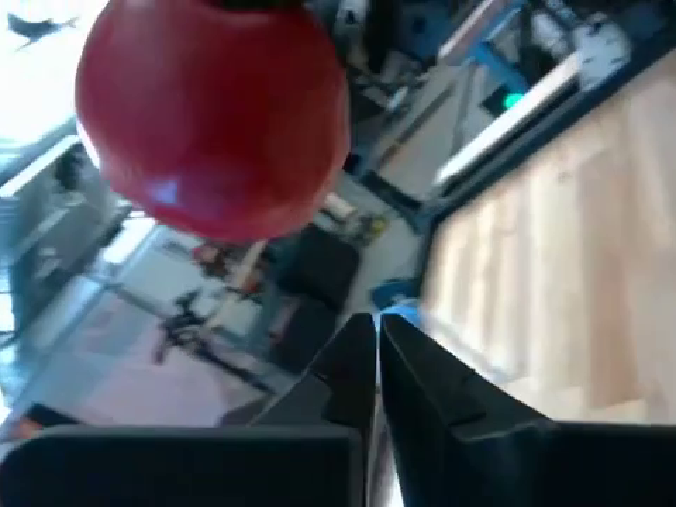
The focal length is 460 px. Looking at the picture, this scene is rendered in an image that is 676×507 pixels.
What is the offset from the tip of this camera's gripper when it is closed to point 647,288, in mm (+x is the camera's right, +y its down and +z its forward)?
(215, 5, 220)

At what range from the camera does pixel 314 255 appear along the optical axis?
3750 millimetres

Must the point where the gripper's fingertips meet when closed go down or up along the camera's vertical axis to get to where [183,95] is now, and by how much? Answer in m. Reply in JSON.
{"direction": "up", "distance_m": 0.054}

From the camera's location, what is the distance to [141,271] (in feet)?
14.03

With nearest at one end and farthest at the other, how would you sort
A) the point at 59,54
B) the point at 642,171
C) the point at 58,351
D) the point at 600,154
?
the point at 642,171, the point at 600,154, the point at 59,54, the point at 58,351

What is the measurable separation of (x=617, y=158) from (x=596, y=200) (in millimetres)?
49

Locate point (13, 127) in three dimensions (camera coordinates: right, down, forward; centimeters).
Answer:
(-228.6, -88.7, 318.4)

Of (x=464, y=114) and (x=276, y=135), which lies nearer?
(x=276, y=135)

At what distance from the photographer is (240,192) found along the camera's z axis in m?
0.10

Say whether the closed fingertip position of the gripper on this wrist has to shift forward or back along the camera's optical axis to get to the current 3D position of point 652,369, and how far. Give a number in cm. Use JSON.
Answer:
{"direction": "forward", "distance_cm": 18.0}

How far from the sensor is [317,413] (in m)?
0.06

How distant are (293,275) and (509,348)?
322.6cm

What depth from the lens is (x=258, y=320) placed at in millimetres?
3709

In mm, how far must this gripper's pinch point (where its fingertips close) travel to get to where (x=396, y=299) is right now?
549

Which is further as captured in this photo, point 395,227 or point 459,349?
point 395,227

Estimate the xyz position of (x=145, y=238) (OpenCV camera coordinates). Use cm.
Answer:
(-187.4, -14.3, 443.4)

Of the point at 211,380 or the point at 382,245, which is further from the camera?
the point at 211,380

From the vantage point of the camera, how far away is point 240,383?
441.0cm

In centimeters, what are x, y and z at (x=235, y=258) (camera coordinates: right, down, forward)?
(-95.5, 4.7, 427.0)

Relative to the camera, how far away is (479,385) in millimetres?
69

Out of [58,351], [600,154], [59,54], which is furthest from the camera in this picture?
[58,351]

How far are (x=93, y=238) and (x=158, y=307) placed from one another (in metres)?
1.01

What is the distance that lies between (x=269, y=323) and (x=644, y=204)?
343.2cm

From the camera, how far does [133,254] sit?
4346 millimetres

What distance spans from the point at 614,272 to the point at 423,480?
361 millimetres

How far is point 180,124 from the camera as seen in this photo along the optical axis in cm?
9.9

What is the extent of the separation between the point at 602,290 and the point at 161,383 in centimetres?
438.9
